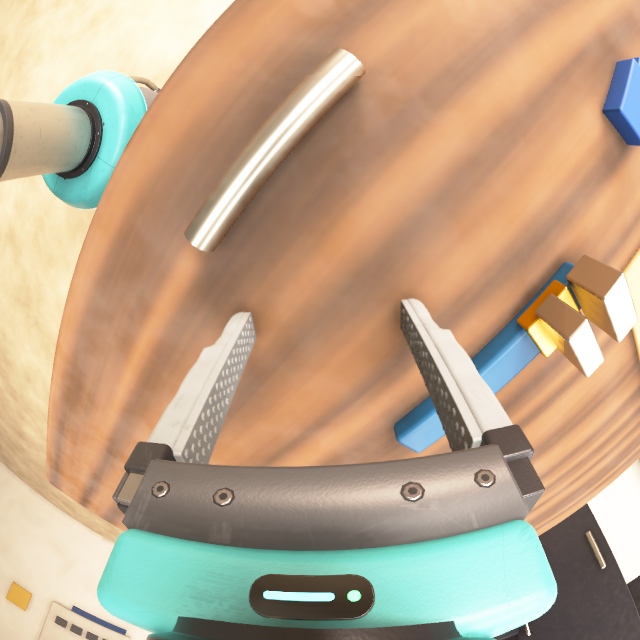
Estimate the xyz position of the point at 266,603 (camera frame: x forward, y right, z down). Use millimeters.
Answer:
(33, -8, 42)

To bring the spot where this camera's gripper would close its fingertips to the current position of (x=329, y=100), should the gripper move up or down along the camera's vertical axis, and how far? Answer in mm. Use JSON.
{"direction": "up", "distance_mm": 91}

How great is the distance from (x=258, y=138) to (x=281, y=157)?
0.52 inches

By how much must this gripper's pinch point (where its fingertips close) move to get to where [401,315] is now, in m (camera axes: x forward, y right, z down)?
(-0.005, 0.040, -0.002)

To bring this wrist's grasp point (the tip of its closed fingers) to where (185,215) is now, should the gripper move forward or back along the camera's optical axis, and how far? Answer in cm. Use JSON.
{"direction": "back", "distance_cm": 2.5}

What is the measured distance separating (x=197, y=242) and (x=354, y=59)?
10.7 centimetres

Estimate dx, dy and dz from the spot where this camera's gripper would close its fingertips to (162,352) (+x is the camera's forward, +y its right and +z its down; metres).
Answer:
(0.012, -0.104, 0.021)

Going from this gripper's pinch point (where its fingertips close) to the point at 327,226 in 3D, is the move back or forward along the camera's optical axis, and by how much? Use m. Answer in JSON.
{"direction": "back", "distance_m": 0.022}

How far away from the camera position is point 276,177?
13.6 centimetres

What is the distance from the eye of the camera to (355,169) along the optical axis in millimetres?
134

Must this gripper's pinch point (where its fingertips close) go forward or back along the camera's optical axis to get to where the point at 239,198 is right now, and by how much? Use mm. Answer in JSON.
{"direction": "back", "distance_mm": 43}

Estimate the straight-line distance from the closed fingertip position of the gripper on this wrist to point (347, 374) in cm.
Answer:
3.9

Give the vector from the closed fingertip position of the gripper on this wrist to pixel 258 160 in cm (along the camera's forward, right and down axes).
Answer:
(-5.2, -2.9, -6.6)

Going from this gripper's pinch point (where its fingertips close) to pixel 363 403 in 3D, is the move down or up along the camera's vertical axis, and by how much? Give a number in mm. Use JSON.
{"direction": "down", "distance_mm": 54}

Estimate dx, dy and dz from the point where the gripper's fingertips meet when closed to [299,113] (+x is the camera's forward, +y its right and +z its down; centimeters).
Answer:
(-6.1, -1.2, -8.4)

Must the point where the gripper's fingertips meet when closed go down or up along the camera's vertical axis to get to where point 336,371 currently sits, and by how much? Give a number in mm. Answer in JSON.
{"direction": "down", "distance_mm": 31}

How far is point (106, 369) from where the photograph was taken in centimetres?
18.9

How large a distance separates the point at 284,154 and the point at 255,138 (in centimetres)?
1.4

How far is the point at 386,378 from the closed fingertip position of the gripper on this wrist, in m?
0.055

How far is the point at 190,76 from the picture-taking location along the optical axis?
11.1cm
